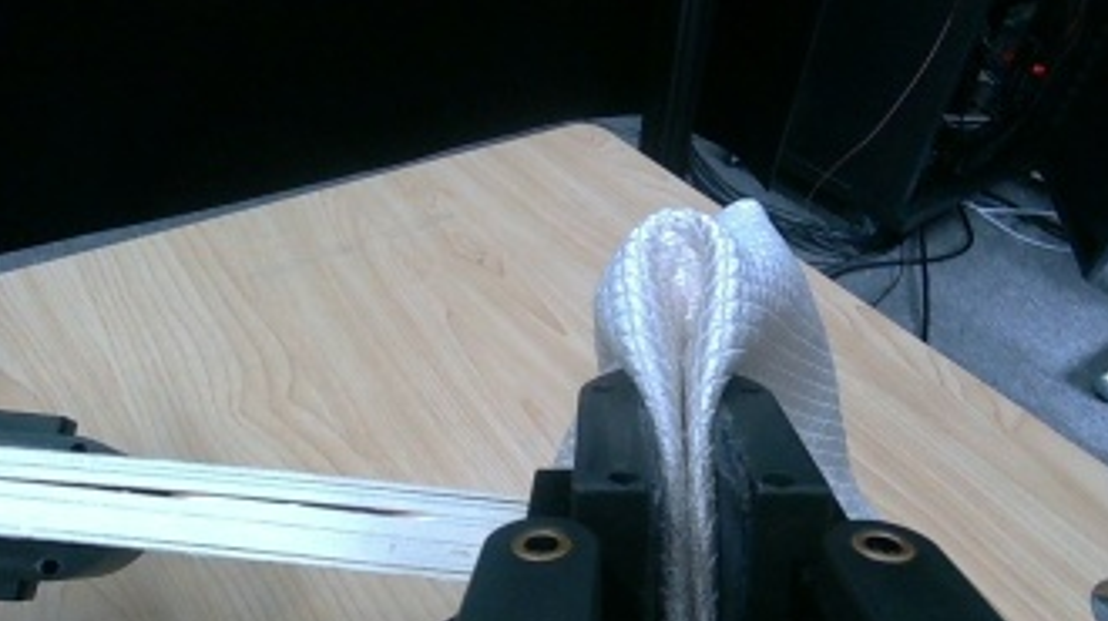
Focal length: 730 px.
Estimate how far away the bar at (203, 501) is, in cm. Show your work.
Real size ~ 1.5 cm
Edge pixels: (199, 553), (207, 463)
Apparent size = sqrt((207 - 199)**2 + (553 - 463)**2) = 90 px
Depth = focal length * real size / apparent size = 730 * 1.5 / 90 = 12.2 cm
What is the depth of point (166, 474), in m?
0.117
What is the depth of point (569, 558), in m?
0.068
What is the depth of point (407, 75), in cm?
124.9
